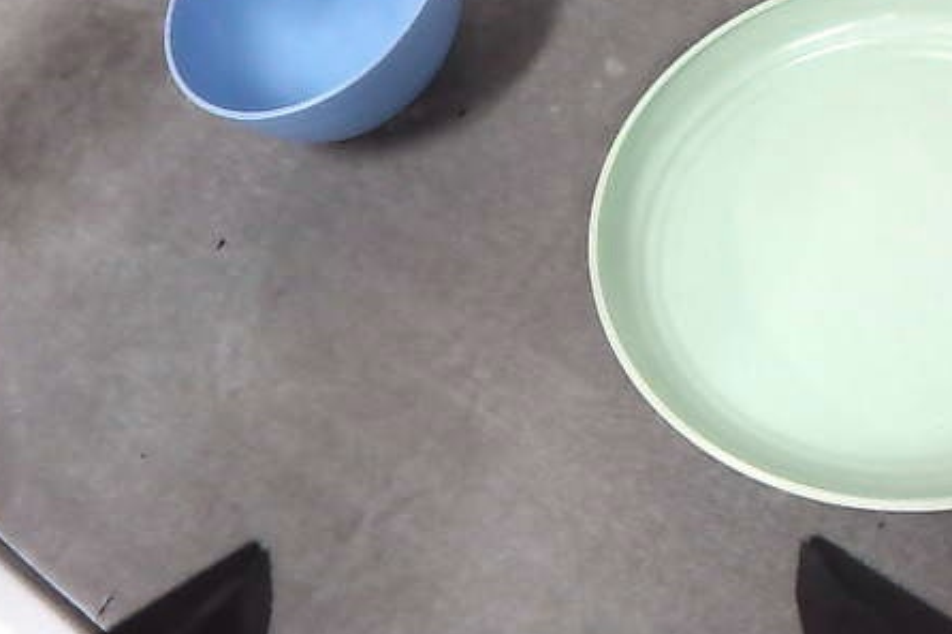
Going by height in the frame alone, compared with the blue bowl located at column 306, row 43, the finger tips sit lower.
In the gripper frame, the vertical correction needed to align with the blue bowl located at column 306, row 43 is 0.04 meters up.
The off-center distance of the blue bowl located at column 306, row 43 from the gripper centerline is 0.11 meters to the left.
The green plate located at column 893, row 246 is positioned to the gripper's right.
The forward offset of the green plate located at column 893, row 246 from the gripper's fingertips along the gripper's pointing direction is 0.22 meters.
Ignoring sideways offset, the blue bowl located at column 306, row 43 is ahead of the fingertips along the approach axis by 0.36 meters.
